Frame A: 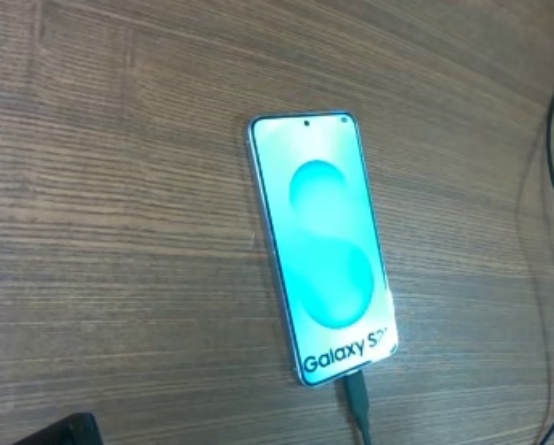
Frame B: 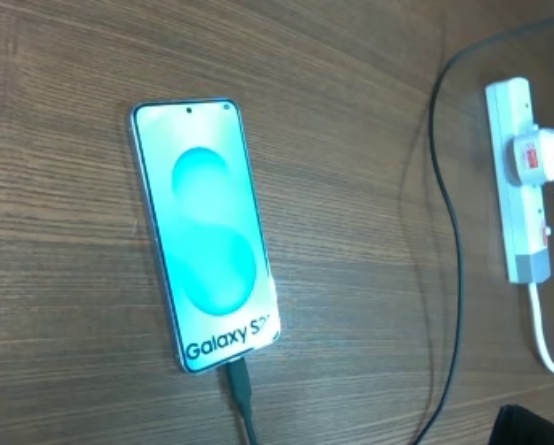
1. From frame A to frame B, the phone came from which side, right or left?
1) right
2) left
1)
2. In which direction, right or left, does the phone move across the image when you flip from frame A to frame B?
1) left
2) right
1)
